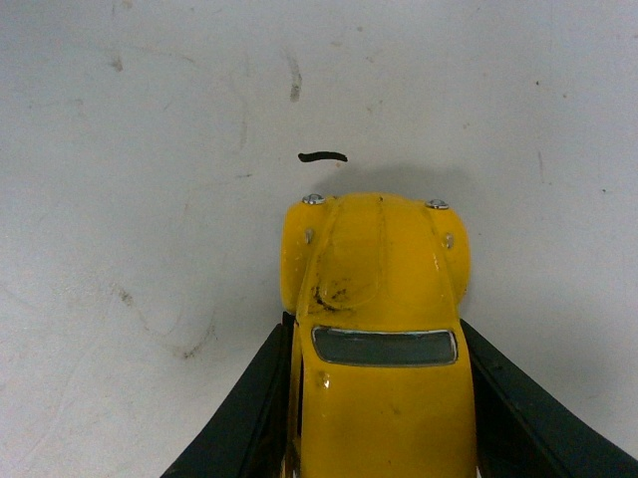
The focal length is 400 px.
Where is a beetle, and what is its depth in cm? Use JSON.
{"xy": [375, 263], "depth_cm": 8.5}
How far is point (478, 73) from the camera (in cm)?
13.3
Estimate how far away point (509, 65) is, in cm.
13.5
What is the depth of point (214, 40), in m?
0.121
